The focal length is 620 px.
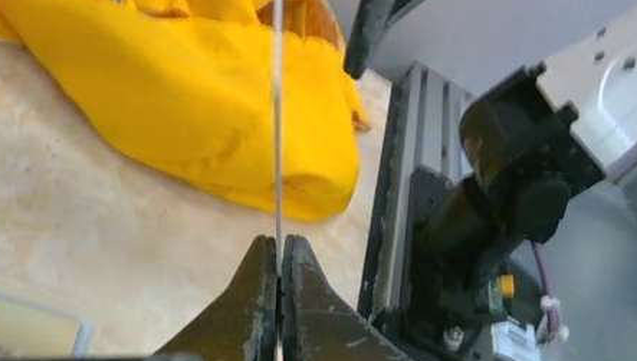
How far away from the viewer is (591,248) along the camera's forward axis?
24.71 inches

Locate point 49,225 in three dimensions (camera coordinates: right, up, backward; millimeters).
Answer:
(-150, -25, -336)

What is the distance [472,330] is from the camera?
441 mm

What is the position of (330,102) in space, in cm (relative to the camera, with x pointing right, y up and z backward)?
(0.7, 5.7, -45.4)

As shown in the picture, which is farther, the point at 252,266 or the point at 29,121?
the point at 29,121

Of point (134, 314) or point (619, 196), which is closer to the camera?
point (134, 314)

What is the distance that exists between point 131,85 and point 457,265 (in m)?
0.26

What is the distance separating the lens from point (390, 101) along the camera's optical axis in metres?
0.68

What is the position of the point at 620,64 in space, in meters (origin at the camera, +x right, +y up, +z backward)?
(0.177, 0.069, -0.375)

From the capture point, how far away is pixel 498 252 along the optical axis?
445 mm

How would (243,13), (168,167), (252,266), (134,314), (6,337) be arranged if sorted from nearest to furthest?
(252,266) → (6,337) → (134,314) → (168,167) → (243,13)

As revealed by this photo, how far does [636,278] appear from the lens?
0.63m

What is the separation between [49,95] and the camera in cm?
40.5

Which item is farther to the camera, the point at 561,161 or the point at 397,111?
the point at 397,111

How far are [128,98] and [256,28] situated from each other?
0.483 ft

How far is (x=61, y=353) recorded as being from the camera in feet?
0.91

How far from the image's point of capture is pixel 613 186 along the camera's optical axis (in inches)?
30.23

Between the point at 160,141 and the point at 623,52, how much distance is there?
11.10 inches

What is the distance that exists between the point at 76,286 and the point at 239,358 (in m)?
0.27

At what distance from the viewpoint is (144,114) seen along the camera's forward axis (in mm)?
374

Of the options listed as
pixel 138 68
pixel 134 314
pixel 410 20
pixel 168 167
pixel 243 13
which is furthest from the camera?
pixel 410 20

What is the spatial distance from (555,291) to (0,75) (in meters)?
0.47

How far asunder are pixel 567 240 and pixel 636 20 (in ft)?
0.93
